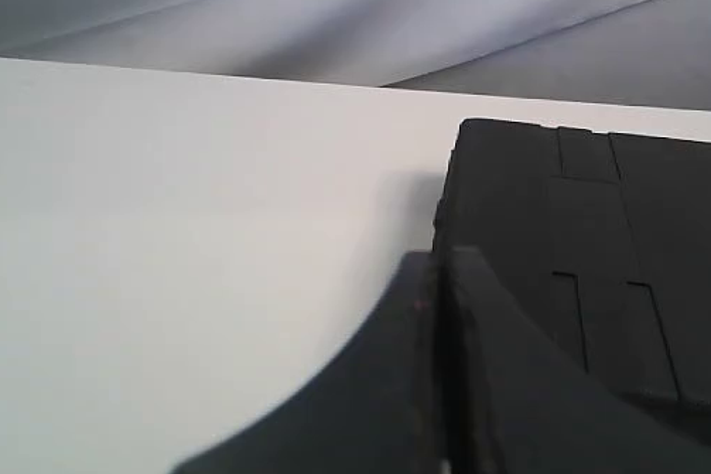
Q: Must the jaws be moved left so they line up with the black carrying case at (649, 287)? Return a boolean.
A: False
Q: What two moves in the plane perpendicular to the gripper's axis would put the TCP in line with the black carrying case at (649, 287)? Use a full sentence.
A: To line the gripper up with the black carrying case at (649, 287) in its own frame, it should move 10.9 centimetres right and 12.5 centimetres down.
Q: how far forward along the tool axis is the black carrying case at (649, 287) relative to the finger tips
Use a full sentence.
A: Measured along the approach axis, the fingertips are short of the black carrying case at (649, 287) by 21.0 centimetres.
